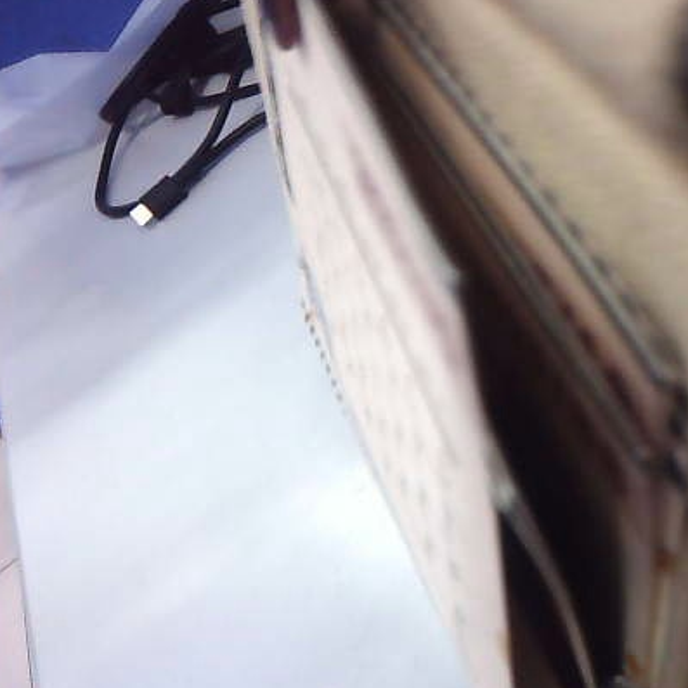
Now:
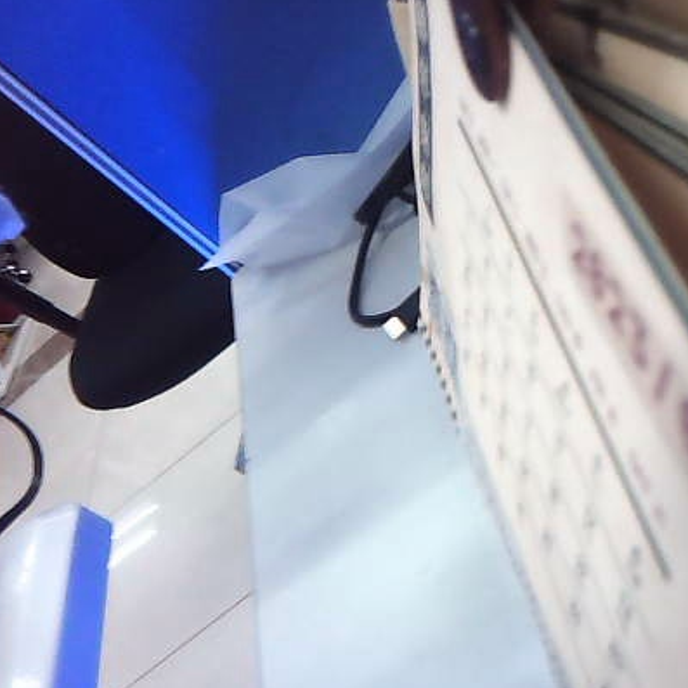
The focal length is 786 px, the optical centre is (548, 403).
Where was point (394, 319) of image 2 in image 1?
[140, 207]
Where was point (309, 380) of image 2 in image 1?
[56, 269]
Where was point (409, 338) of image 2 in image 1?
[157, 225]
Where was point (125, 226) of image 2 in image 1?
out of view
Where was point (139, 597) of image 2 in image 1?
out of view
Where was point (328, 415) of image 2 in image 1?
[76, 298]
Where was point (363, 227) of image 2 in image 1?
[108, 126]
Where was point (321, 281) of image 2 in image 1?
[67, 179]
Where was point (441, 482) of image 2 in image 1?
[187, 342]
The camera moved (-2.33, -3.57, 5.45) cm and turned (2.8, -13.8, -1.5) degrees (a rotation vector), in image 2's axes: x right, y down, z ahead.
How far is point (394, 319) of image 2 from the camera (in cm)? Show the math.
Same point in image 1: (140, 207)
Lens distortion: small
Corrected for the turn = (140, 207) rotated by (-2.8, 13.8, 1.5) degrees = (364, 255)
Shift in y = 255 - 319 = -64 px
Pixels from centre = 255 - 403 = -148 px
Depth = (focal length × move down - pixels from centre × move ahead) / shift = (786 × (-3.57) - (-148) × 5.45) / (-64) = (-2806.02 - (-806.6)) / (-64) = -1999.42 / (-64) = 31.2 cm
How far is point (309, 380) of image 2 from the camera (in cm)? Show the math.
Same point in image 1: (56, 269)
Lens distortion: small
Corrected for the turn = (56, 269) rotated by (-2.8, 13.8, 1.5) degrees = (294, 311)
Shift in y = 311 - 380 = -69 px
Pixels from centre = 311 - 403 = -92 px
Depth = (focal length × move down - pixels from centre × move ahead) / shift = (786 × (-3.57) - (-92) × 5.45) / (-69) = (-2806.02 - (-501.4)) / (-69) = -2304.62 / (-69) = 33.4 cm
